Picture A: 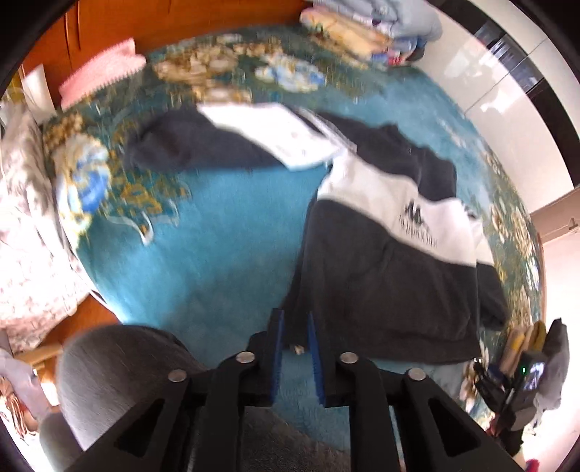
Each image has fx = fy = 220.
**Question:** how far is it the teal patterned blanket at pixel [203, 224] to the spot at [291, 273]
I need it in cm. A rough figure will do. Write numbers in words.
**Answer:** Twelve centimetres.

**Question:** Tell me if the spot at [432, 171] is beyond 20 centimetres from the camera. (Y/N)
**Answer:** Y.

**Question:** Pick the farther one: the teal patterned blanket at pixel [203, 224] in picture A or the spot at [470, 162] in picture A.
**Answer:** The spot at [470, 162] in picture A.

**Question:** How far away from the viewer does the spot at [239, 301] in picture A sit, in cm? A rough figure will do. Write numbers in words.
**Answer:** Twenty-four centimetres.

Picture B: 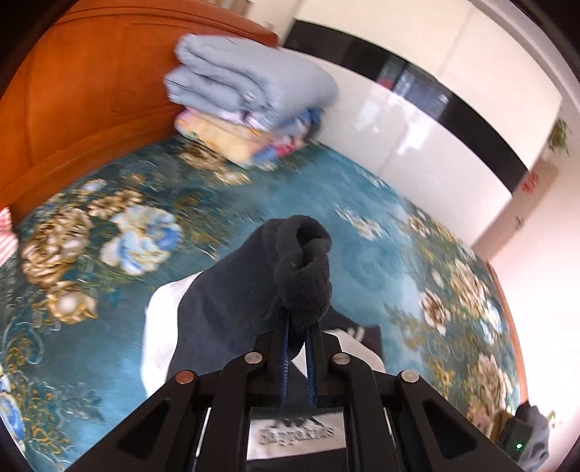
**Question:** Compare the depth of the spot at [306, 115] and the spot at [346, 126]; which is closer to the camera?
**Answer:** The spot at [306, 115].

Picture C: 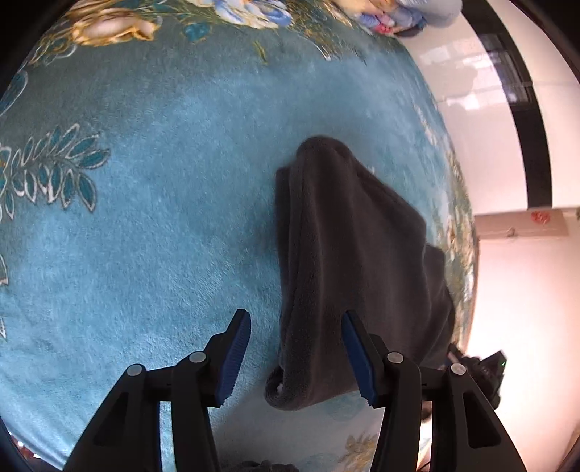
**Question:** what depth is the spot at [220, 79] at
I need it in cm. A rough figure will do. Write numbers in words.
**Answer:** Fifteen centimetres.

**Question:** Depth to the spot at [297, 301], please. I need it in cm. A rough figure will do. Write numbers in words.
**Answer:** Twelve centimetres.

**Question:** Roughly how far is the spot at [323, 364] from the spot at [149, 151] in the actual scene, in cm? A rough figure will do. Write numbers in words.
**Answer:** Eighteen centimetres.

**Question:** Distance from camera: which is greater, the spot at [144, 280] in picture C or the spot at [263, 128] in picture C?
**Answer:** The spot at [263, 128] in picture C.

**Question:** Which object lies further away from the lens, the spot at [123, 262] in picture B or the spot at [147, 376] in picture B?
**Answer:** The spot at [123, 262] in picture B.

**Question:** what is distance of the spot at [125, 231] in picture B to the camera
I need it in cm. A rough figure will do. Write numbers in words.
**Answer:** Thirty-eight centimetres.

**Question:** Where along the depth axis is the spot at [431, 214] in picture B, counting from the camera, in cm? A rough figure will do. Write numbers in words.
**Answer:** One hundred thirty-seven centimetres.

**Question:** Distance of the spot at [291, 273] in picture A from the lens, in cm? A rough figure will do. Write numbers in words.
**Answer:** Twenty-seven centimetres.

